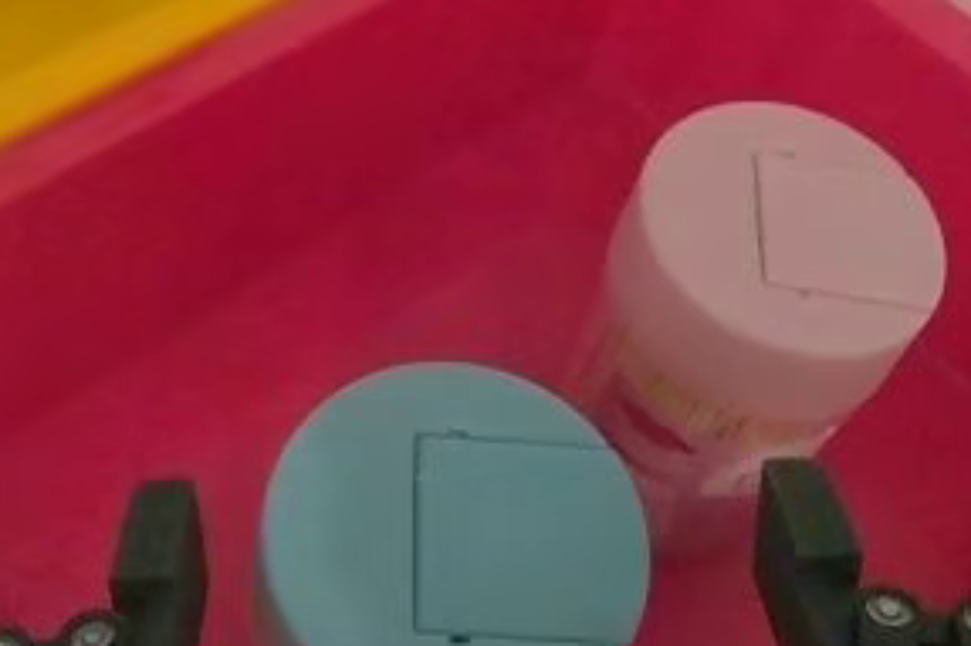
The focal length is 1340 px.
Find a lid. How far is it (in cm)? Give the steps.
Position in the image: (458, 539)
Endpoints: (262, 549), (647, 549)
Size in the image = 647 - 262 = 385 px
Real size ≈ 4.8 cm
Depth = focal length × real size / size in the image = 1340 × 4.8 / 385 = 16.7 cm
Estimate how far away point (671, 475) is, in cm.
23.3
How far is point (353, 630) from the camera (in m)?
0.16
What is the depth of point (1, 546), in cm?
24.6
